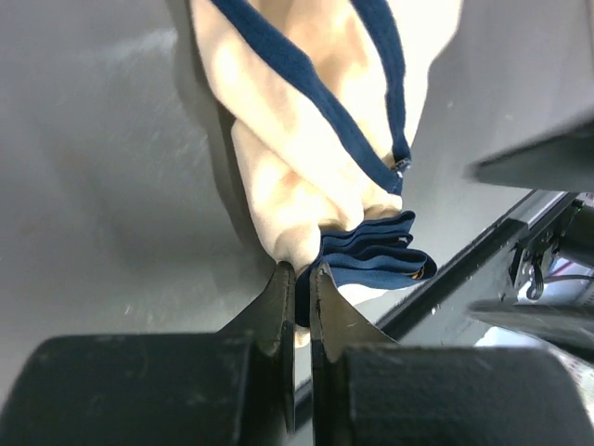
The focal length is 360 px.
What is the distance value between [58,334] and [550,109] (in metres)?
0.34

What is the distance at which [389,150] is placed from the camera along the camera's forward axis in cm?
14.8

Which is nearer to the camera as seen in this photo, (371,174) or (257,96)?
(257,96)

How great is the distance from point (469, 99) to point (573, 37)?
0.13 m

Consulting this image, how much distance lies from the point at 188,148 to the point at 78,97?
0.105 feet

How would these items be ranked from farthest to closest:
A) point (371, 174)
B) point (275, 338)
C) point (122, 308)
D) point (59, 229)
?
point (371, 174), point (122, 308), point (59, 229), point (275, 338)

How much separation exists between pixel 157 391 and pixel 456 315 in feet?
1.08

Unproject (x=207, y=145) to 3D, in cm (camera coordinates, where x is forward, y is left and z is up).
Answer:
(11.7, 3.0, 2.5)

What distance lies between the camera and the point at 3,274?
0.09 meters

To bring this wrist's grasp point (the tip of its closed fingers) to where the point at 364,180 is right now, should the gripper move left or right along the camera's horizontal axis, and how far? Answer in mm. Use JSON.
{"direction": "right", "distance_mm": 24}

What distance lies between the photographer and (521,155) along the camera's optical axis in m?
0.17

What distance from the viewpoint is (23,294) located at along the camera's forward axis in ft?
0.32

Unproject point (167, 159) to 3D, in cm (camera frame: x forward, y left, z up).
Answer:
(11.0, 4.1, 2.0)

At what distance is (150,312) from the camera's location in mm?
127

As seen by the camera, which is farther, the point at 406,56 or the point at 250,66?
the point at 406,56

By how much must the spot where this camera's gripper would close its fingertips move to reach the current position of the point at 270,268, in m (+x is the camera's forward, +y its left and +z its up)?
(0.006, 0.014, 0.000)

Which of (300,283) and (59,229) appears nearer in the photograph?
(59,229)

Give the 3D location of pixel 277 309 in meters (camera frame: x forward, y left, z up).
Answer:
(0.093, 0.006, -0.022)

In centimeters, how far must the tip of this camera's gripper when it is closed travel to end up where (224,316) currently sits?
3.8

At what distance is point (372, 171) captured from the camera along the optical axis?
14.3 cm

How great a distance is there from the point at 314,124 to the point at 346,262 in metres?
0.06

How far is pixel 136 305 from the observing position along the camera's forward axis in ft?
0.40

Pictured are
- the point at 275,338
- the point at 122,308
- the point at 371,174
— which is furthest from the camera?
the point at 371,174

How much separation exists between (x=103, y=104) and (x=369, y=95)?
0.274 feet

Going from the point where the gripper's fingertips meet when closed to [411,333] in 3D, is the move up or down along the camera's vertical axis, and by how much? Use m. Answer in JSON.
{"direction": "down", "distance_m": 0.064}

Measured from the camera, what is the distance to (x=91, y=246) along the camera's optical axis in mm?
106

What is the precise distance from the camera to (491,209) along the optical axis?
0.937 ft
